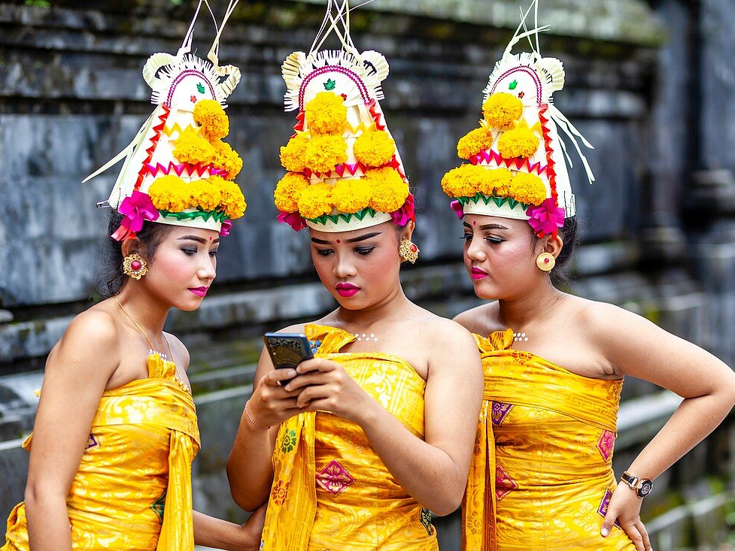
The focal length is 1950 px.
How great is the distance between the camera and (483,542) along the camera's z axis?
6.44 m

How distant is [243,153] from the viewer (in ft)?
34.6

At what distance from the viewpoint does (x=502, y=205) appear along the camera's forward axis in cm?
628

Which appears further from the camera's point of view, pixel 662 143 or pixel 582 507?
pixel 662 143

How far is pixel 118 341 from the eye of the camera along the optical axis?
17.8ft

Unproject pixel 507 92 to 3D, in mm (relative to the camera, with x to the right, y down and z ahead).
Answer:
(459, -600, 6415)

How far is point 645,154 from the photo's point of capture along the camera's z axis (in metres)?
16.3

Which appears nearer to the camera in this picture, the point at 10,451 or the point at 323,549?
the point at 323,549

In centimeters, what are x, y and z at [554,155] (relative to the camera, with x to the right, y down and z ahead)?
(61, -39, 640)

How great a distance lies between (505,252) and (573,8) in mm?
8502

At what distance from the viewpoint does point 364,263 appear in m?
5.70

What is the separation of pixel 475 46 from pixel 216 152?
7.64m

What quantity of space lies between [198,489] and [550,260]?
3.66 metres

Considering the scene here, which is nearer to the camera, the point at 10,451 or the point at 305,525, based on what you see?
the point at 305,525

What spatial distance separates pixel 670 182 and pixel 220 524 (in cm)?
1063

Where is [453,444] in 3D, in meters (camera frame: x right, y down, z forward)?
(0.24, 0.47, 5.42)

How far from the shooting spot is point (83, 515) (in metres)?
5.35

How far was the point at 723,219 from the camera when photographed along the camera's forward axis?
16.0m

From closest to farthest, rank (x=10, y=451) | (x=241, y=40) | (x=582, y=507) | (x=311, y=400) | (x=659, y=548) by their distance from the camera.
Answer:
(x=311, y=400) → (x=582, y=507) → (x=10, y=451) → (x=241, y=40) → (x=659, y=548)

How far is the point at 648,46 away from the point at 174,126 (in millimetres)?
10563

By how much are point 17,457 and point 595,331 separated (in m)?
2.66

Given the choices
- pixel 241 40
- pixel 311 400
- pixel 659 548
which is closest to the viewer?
pixel 311 400

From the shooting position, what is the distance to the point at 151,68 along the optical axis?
232 inches
